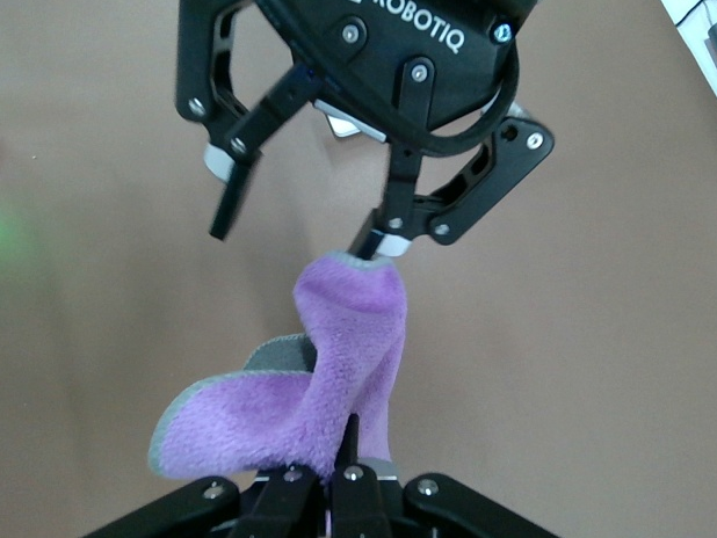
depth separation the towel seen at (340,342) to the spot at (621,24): 471 millimeters
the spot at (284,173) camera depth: 569 millimeters
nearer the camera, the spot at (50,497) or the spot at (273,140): the spot at (50,497)
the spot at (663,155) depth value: 564 millimeters
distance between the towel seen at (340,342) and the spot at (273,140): 481 millimeters
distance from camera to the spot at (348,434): 141 millimeters
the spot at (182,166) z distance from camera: 576 millimeters
